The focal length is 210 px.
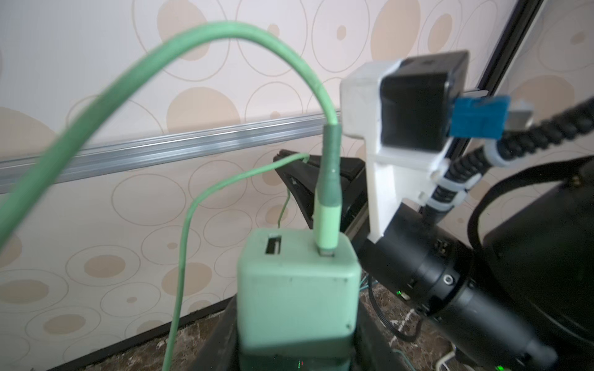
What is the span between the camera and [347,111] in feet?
0.323

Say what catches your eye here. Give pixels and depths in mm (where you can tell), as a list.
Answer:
- plug [297, 298]: 64 mm
- green cable [96, 106]

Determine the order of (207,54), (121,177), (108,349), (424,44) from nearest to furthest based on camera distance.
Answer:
1. (207,54)
2. (121,177)
3. (424,44)
4. (108,349)

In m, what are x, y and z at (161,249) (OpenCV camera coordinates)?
(-0.265, 0.120, 0.413)

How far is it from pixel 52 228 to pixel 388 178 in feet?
1.531

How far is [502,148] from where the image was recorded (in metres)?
0.083

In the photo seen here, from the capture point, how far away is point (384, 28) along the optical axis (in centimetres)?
34.5

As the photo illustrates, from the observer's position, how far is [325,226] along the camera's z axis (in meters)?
0.066

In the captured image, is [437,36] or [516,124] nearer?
[516,124]

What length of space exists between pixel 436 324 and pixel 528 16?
62.6 cm

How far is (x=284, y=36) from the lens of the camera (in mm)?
296

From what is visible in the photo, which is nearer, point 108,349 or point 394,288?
point 394,288

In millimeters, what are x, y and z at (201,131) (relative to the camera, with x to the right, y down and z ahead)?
(-137, -74, 305)

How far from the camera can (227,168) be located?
1.235 ft

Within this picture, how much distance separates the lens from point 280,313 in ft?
0.213

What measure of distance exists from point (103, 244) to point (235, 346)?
16.76 inches

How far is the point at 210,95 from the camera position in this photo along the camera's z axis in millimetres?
299

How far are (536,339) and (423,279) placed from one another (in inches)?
2.22
